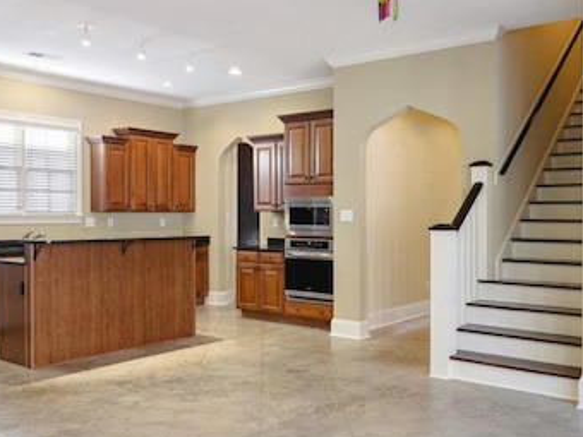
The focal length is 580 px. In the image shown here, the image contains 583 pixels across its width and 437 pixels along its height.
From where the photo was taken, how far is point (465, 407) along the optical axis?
3749mm

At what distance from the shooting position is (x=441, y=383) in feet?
14.2

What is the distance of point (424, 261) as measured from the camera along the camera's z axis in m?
7.53

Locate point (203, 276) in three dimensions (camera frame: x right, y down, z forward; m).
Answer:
(-1.25, 0.86, 8.88)

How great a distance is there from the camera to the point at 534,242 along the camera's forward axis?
4.98 metres

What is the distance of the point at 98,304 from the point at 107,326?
9.0 inches

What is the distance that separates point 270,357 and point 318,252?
5.49 feet

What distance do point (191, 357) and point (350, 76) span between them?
127 inches

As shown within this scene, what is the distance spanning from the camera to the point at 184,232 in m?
9.08

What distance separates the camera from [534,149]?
221 inches

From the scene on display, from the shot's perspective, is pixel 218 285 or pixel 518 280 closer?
pixel 518 280

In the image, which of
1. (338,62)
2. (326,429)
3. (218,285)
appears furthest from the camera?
(218,285)

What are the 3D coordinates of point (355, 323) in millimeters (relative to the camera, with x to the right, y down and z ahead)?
(698, 1118, 6130)

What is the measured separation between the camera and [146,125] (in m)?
8.81

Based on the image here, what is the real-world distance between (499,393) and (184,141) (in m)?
6.54

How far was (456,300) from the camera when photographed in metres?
4.54

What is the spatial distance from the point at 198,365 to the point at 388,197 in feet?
9.67

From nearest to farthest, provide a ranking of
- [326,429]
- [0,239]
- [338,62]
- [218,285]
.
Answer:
1. [326,429]
2. [338,62]
3. [0,239]
4. [218,285]

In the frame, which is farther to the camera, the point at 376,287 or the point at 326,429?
the point at 376,287

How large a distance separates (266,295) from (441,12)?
4006 millimetres

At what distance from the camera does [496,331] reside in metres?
4.40

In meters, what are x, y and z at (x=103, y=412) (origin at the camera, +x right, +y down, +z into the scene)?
(-1.20, 1.27, 4.06)

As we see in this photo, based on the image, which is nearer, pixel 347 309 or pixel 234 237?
pixel 347 309
